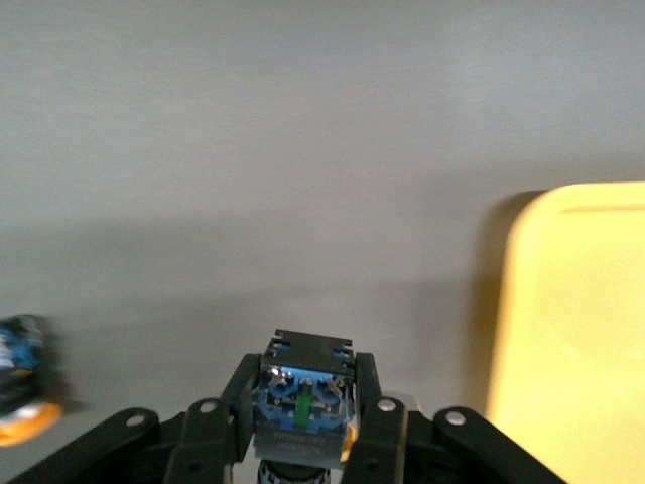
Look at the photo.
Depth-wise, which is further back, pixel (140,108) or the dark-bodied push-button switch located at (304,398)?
pixel (140,108)

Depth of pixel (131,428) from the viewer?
0.107 metres

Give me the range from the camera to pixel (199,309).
0.275 metres

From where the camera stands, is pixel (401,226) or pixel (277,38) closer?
pixel (277,38)

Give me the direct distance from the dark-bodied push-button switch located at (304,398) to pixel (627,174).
0.271 metres

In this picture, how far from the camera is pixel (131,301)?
0.270 metres

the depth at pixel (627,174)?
0.266 metres

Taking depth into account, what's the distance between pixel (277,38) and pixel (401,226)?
0.141 metres

